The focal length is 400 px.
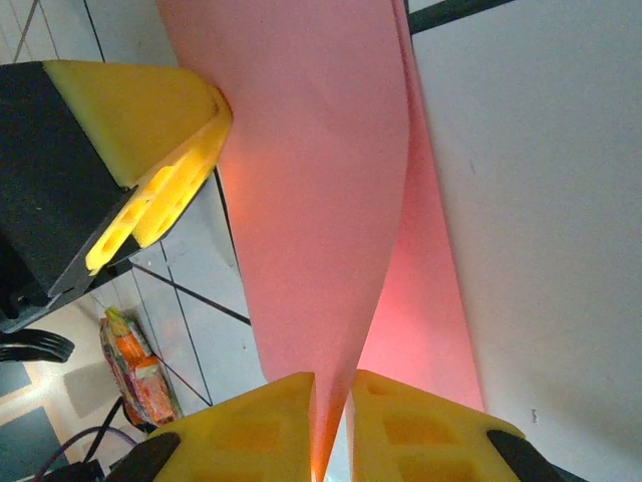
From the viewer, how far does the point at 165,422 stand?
0.373 meters

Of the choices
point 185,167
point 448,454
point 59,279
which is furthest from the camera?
point 185,167

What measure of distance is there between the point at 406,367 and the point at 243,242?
8.1cm

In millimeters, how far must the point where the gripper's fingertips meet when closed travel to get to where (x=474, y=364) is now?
37

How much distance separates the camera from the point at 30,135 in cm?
9.5

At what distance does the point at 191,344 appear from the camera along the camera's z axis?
0.912 ft

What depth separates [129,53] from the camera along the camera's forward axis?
19.0 centimetres

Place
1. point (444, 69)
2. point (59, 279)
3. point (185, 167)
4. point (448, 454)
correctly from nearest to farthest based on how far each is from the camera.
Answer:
point (448, 454) < point (444, 69) < point (59, 279) < point (185, 167)

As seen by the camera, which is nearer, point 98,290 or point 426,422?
point 426,422

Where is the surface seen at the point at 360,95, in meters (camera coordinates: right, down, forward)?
(0.010, -0.036, 0.096)

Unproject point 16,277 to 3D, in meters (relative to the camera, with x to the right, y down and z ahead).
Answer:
(-0.086, 0.009, 0.110)

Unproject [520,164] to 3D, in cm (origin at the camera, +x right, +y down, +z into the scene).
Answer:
(3.7, -1.5, 7.4)

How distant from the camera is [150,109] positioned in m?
0.105

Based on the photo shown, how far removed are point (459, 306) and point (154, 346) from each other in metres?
0.342

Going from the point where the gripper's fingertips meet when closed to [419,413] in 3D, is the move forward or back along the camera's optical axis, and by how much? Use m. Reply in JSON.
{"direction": "back", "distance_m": 0.024}

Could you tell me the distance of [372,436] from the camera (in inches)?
2.43

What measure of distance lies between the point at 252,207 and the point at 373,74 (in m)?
0.072

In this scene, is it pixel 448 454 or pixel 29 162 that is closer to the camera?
pixel 448 454

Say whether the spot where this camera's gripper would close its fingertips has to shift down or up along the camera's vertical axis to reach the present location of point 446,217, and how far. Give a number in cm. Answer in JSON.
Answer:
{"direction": "up", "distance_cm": 4.1}

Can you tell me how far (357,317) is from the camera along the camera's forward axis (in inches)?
4.82

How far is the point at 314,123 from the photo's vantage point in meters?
0.110

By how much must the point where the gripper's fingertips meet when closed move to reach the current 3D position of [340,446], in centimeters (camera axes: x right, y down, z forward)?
(0.6, 4.7, 6.7)

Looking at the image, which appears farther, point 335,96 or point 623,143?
point 335,96

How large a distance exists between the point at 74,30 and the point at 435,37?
25.3 cm

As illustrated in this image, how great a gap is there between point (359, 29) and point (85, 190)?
0.077 metres

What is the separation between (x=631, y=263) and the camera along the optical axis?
66 mm
